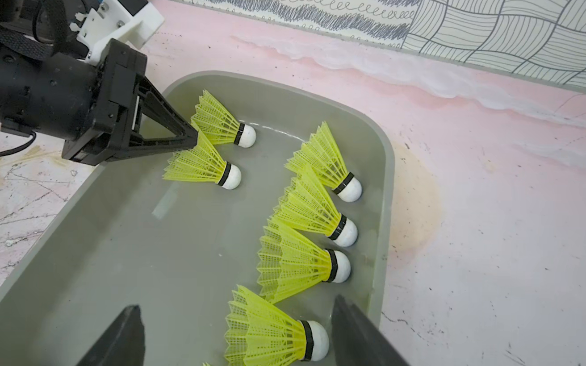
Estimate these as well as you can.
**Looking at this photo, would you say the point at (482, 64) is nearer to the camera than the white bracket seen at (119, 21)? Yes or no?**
No

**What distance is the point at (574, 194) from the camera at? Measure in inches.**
15.7 inches

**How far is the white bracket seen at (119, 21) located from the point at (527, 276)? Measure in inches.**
16.9 inches

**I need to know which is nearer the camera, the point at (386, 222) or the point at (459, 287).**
The point at (386, 222)

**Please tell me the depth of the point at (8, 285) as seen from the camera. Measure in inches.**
7.6 inches

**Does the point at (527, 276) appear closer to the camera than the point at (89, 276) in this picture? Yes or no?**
No

